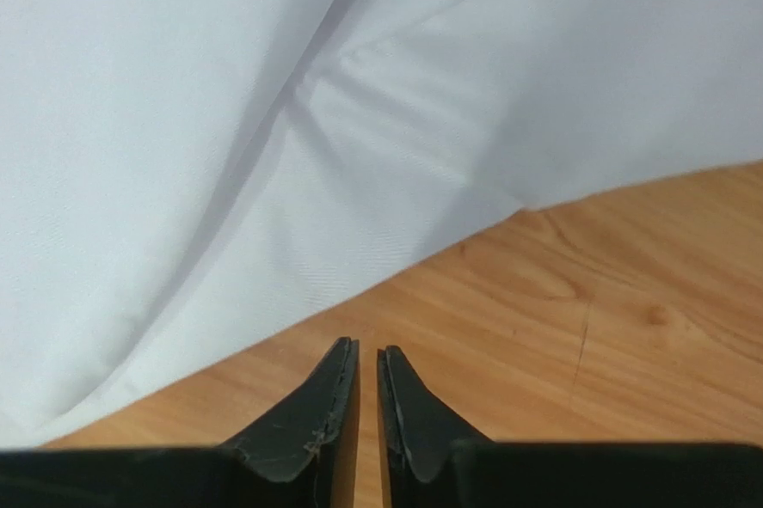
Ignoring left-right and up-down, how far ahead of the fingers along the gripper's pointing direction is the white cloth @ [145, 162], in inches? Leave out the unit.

2.5

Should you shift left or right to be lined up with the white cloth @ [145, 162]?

left

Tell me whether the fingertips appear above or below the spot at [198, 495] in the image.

above

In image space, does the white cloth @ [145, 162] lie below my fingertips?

no

